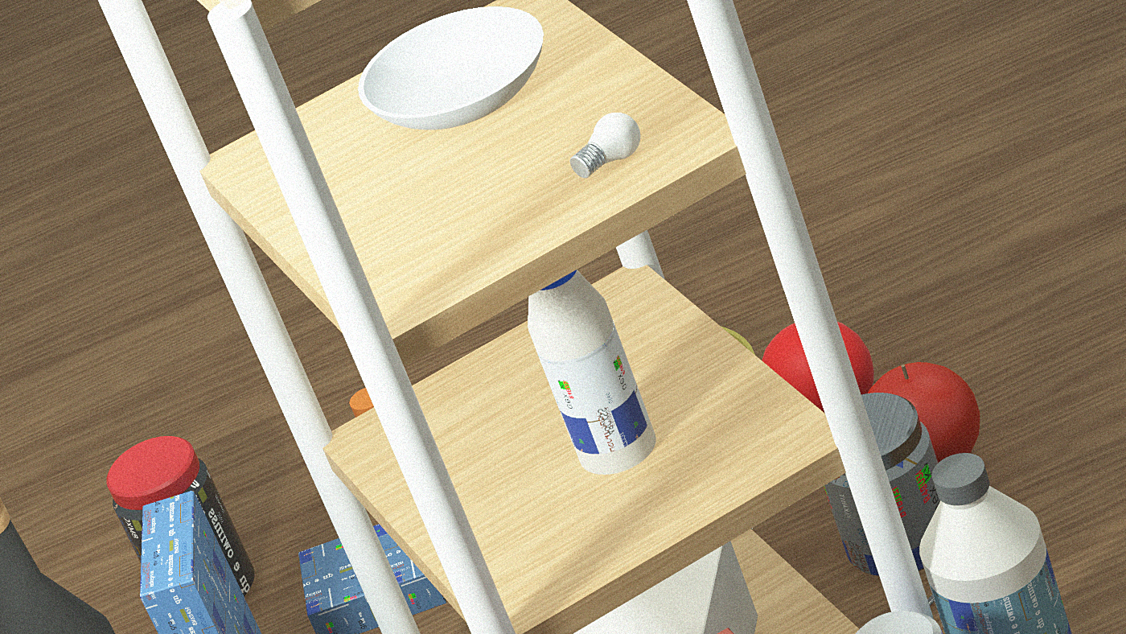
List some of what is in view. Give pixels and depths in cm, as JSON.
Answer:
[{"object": "bowl", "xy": [453, 68], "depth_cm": 187.5}, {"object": "bottle", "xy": [988, 557], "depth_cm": 187.6}]

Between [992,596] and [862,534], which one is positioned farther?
[862,534]

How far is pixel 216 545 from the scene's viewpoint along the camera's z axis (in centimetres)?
209.2

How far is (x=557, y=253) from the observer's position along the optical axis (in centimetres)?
170.6

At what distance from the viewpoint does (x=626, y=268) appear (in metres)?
2.047

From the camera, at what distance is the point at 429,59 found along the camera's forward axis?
1.879 m

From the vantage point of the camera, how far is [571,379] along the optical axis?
1847 mm

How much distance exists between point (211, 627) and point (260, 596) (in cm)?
25.2

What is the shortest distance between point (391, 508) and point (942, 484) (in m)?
0.314

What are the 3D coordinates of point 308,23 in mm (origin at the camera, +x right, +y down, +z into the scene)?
(-221, -255, 2920)

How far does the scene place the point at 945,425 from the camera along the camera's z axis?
2.111 m

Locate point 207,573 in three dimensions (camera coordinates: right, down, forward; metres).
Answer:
(-0.217, 0.156, 2.044)

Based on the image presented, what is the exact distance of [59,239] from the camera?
9.022 ft

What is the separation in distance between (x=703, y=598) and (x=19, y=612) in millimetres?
398

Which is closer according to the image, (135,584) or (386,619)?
(386,619)

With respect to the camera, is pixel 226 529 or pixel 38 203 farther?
pixel 38 203

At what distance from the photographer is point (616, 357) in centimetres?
185.2

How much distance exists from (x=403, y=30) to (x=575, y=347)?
106.6 centimetres
